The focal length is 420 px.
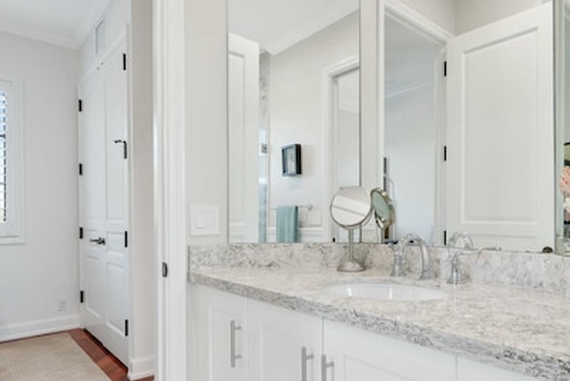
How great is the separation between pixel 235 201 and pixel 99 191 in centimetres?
234

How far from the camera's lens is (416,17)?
1.52 m

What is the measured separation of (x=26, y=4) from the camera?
367 cm

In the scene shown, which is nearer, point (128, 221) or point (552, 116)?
point (552, 116)

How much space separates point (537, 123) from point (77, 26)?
401 centimetres

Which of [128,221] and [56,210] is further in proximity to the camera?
[56,210]

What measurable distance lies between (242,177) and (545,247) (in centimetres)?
114

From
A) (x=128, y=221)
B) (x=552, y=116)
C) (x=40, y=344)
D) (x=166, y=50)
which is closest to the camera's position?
(x=552, y=116)

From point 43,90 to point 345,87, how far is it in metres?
3.42

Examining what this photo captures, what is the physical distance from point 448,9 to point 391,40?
0.27 metres

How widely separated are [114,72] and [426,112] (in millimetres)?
2618

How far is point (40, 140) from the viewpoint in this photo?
13.4 feet

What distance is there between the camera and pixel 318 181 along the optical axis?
1.82 meters

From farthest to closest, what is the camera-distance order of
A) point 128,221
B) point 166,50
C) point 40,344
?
1. point 40,344
2. point 128,221
3. point 166,50

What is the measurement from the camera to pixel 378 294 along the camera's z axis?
137 centimetres

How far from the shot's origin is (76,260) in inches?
165

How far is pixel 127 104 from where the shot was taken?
3.03 meters

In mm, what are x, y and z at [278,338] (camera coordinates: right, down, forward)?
(-13, 411, 1137)

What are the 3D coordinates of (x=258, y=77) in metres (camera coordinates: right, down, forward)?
(-0.10, -0.48, 1.83)

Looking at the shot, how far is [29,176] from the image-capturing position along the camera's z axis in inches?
159

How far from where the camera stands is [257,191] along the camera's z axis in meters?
1.79

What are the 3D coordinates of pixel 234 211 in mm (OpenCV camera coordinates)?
(-197, 91, 1729)

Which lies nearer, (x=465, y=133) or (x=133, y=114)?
(x=465, y=133)
